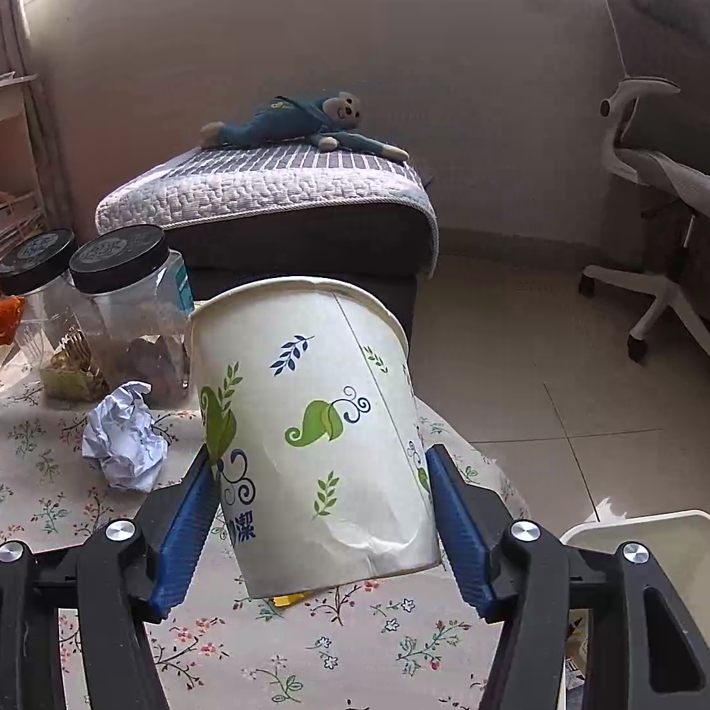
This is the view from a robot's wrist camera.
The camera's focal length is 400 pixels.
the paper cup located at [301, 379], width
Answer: 56 mm.
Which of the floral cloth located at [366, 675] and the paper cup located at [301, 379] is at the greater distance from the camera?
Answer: The floral cloth.
